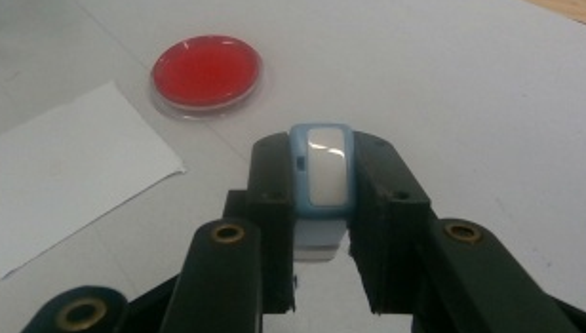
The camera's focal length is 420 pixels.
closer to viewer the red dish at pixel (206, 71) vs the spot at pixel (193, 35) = The red dish at pixel (206, 71)
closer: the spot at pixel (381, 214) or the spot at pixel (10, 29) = The spot at pixel (381, 214)
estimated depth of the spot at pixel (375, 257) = 80 mm
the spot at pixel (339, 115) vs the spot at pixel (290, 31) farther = The spot at pixel (290, 31)
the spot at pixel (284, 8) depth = 364 mm
